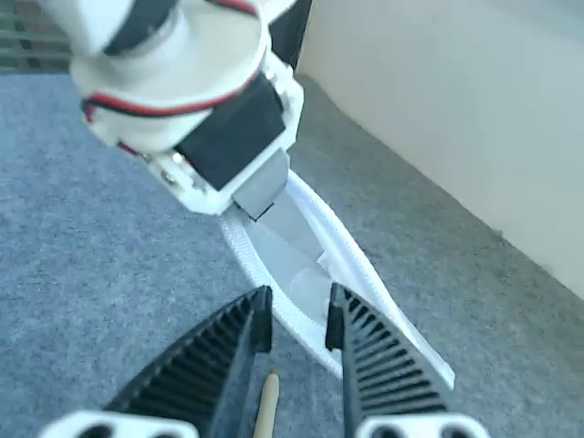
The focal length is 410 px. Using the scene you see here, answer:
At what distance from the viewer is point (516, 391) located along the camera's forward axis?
328 mm

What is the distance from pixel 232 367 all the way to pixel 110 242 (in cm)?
28.5

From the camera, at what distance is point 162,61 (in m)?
0.10

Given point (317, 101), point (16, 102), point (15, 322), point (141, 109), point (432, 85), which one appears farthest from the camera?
point (317, 101)

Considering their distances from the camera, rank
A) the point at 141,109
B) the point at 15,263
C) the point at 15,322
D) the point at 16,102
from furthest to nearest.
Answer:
the point at 16,102 → the point at 15,263 → the point at 15,322 → the point at 141,109

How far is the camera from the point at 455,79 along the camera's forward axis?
0.51 metres

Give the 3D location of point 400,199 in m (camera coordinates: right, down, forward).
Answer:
(0.121, -0.025, 0.508)

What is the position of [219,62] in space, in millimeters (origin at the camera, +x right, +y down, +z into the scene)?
(-21, -40, 105)

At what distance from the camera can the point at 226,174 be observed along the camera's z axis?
0.13 meters

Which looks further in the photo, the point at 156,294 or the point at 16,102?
the point at 16,102

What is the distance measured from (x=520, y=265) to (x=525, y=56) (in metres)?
0.23

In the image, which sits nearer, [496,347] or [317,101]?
[496,347]

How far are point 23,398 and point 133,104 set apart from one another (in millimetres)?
219

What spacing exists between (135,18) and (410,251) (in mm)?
382

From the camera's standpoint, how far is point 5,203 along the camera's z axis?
346 millimetres

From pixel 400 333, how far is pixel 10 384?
0.24 metres

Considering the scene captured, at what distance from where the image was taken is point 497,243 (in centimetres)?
48.7

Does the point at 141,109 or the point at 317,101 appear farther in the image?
the point at 317,101

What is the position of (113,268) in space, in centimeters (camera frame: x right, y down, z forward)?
(-14.7, 3.8, 32.0)

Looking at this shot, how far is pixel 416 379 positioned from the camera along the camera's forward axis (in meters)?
0.09

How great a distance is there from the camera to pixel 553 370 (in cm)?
35.3

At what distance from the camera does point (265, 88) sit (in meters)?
0.11

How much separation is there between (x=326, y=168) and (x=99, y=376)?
0.35 metres
